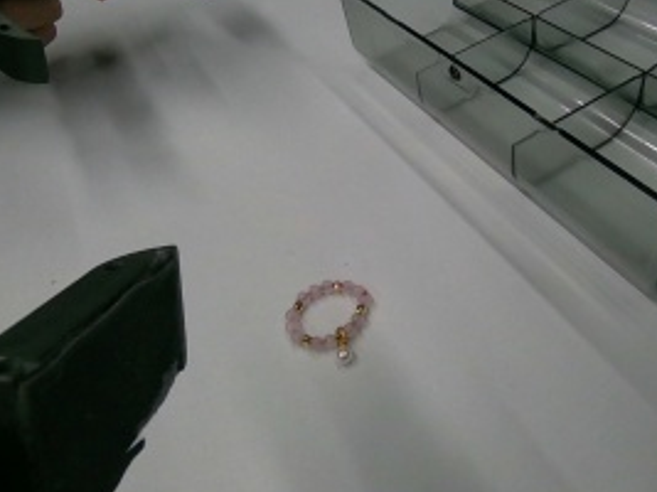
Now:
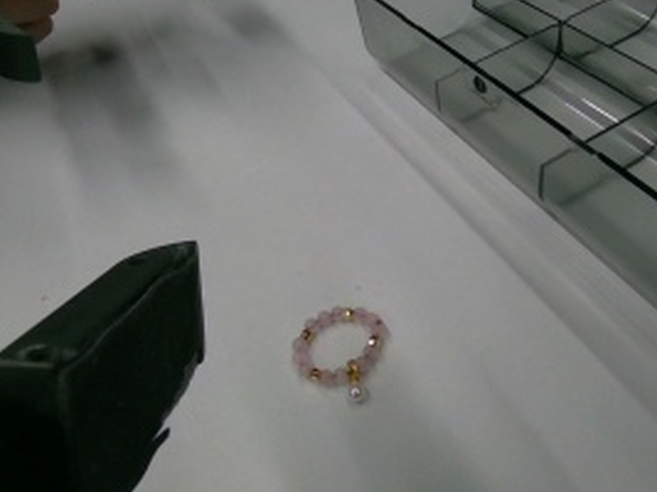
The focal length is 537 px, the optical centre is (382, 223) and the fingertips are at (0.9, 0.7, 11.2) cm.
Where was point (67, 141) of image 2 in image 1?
[71, 140]
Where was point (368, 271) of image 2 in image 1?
[355, 248]
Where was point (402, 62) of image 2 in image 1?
[388, 59]
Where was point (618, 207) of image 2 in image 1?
[589, 186]
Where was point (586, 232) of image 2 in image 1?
[559, 210]
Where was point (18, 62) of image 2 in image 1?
[28, 65]
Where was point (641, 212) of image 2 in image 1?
[609, 190]
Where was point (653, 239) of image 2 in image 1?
[621, 215]
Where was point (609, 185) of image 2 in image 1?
[579, 165]
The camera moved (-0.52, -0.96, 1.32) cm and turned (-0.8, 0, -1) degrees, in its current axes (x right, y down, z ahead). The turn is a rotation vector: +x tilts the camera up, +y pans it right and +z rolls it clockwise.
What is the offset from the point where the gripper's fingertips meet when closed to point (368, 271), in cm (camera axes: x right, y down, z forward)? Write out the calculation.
In image 1: (355, 248)
Lens distortion: small
Corrected for the turn = (355, 248) rotated by (0.8, 0, 1) degrees = (355, 240)
Shift in y = 240 - 271 = -31 px
Pixels from centre = 240 - 223 = 17 px
Depth = (focal length * move down - pixels from centre * move ahead) / shift = (537 * (-0.96) - 17 * 1.32) / (-31) = (-515.52 - 22.44) / (-31) = -537.96 / (-31) = 17.4 cm
Right of the camera = (x - centre x) * depth / focal length = (368 - 382) * 17.4 / 537 = -0.5 cm
Down from the camera = (y - centre y) * depth / focal length = (271 - 223) * 17.4 / 537 = 1.6 cm
From the fingertips = (right, down, depth) - fingertips = (-0.5, 1.6, 17.4) - (0.9, 0.7, 11.2) = (-1.4, 0.9, 6.2) cm
Is that point where the fingertips would close? no
